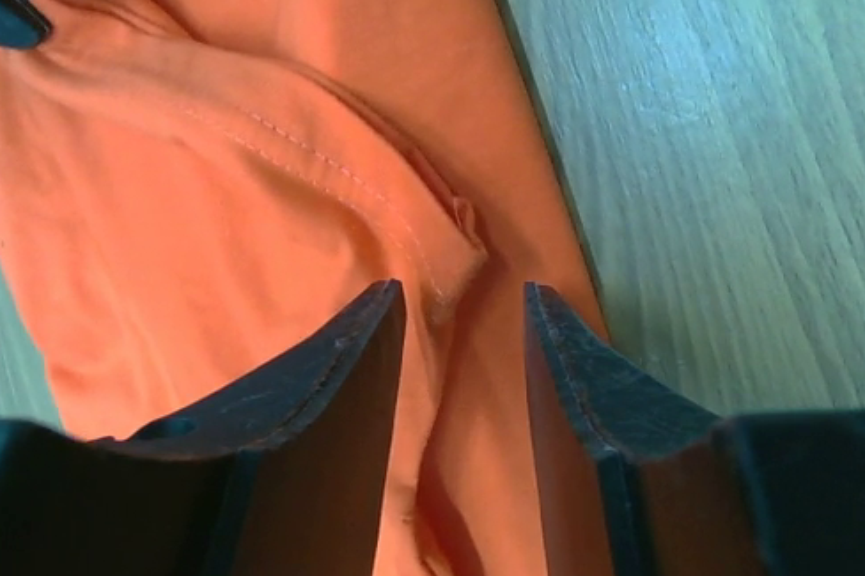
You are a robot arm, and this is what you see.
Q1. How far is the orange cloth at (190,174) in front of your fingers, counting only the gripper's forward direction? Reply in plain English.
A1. The forward distance from the fingertips along the gripper's pointing direction to the orange cloth is 5.7 cm.

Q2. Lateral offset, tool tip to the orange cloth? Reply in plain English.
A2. The side offset from the fingertips to the orange cloth works out to 8.2 cm to the left.

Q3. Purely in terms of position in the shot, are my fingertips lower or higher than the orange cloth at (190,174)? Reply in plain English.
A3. The fingertips are lower in the shot.

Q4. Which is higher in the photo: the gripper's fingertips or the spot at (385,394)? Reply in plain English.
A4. The gripper's fingertips are higher in the photo.

